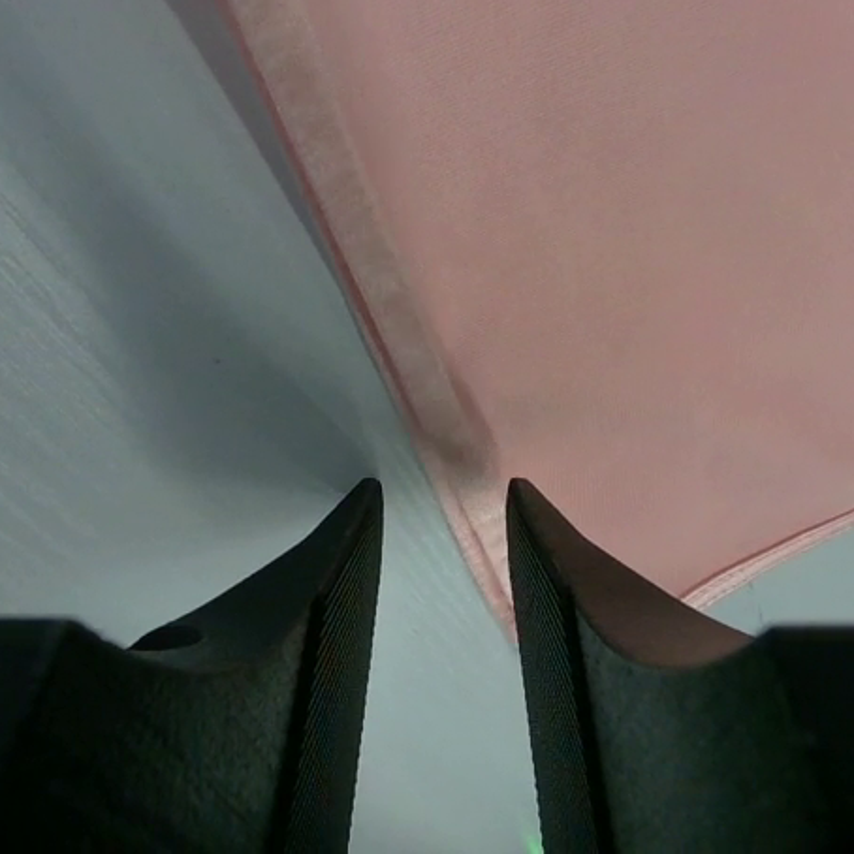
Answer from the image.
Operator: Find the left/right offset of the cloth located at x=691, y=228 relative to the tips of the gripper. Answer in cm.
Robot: 4.8 centimetres to the right or so.
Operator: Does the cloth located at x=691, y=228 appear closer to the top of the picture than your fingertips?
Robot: Yes.
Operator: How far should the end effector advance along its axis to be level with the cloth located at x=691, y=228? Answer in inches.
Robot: It's 1.3 inches.
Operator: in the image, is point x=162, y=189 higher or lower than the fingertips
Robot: In the image, point x=162, y=189 appears higher than the fingertips.
